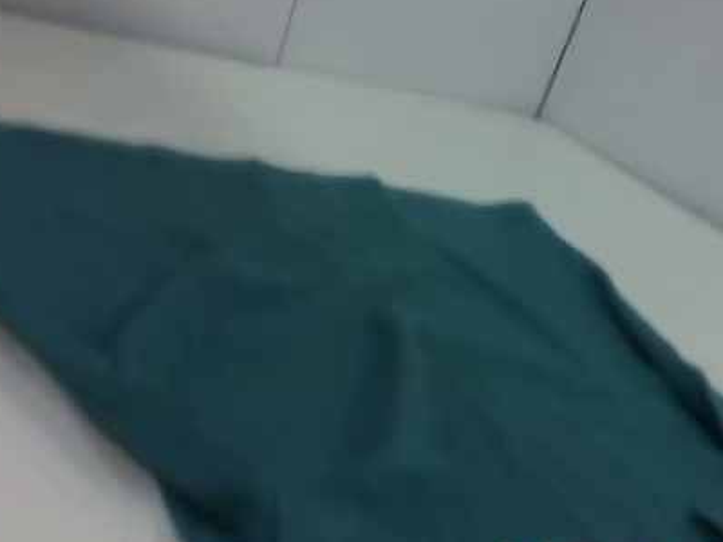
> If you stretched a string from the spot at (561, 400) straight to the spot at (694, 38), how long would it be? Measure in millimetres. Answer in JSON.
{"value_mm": 716}
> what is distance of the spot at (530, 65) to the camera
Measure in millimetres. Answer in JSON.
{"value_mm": 1356}
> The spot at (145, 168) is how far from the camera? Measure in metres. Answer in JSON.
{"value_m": 0.739}
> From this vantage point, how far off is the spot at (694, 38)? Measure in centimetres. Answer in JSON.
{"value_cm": 121.7}
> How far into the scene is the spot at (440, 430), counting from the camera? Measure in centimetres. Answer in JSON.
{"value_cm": 54.3}
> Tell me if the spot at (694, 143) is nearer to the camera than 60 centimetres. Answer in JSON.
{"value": false}
